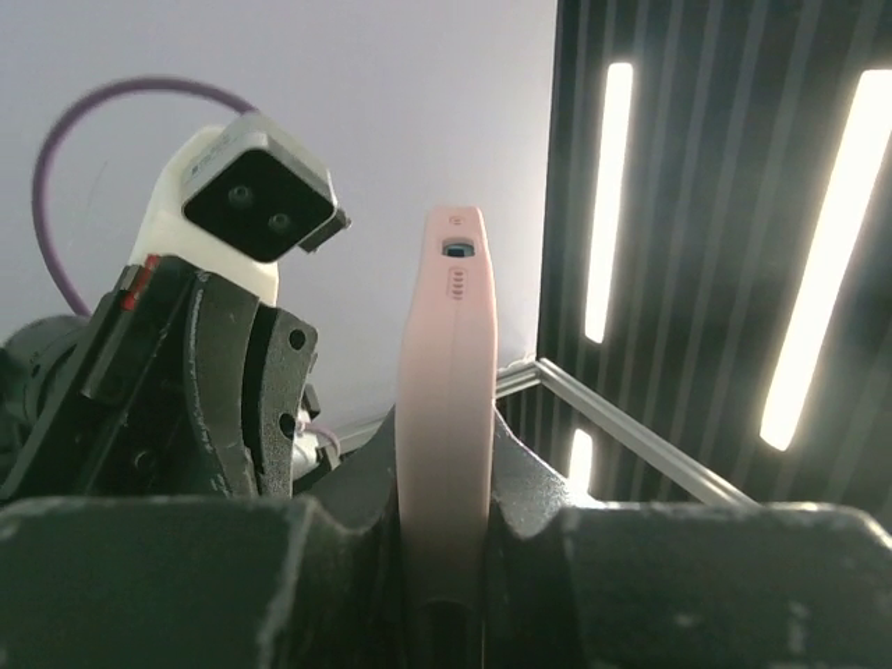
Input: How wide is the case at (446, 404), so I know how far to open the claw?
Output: ~1.3cm
